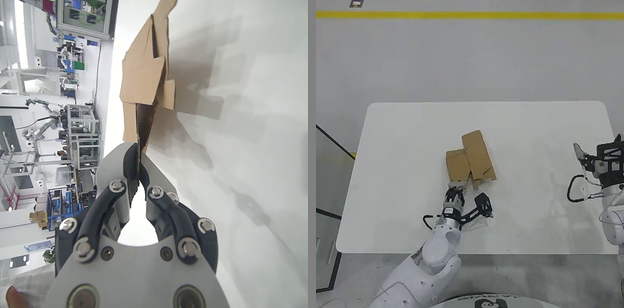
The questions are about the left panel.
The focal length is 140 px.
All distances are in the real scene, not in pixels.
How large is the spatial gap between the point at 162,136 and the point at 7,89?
7192 mm

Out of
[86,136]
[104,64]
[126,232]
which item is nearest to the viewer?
[126,232]

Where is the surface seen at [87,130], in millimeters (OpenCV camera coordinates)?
(-1857, -657, 3699)

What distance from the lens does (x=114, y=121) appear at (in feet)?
1.28

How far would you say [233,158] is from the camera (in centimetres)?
11.8

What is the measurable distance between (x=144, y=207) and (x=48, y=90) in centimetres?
790.1

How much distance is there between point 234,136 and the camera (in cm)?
11.7

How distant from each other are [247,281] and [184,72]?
0.20m

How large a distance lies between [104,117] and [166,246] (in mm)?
3399

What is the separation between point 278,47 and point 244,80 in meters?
0.03

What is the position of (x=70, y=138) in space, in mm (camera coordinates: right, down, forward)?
(-2248, -408, 3506)

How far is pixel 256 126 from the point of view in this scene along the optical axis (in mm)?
102

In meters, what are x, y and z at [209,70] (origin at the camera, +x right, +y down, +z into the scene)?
(0.051, -0.078, 0.133)

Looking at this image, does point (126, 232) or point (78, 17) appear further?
point (78, 17)

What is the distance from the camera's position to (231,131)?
0.389ft

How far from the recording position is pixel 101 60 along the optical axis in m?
3.01

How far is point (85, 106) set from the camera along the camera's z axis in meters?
3.92

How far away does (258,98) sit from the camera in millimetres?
101

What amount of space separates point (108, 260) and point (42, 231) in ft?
15.74

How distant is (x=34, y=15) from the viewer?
3630mm

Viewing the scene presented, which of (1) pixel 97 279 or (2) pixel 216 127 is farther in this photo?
(2) pixel 216 127

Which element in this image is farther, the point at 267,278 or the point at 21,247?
the point at 21,247

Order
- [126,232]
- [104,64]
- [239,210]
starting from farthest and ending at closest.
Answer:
[104,64], [126,232], [239,210]
